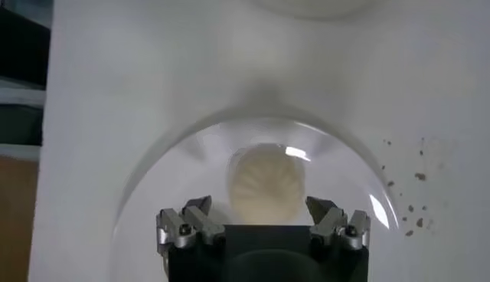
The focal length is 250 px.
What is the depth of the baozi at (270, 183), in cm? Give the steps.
Physical size ~ 8.9 cm
Edges: (227, 183), (304, 183)
Size in the image = 304 - 227 = 77 px
Depth = focal length * physical size / size in the image = 250 * 8.9 / 77 = 28.9 cm
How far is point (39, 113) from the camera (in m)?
0.739
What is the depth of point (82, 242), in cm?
27.3
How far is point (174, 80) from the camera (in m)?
0.289
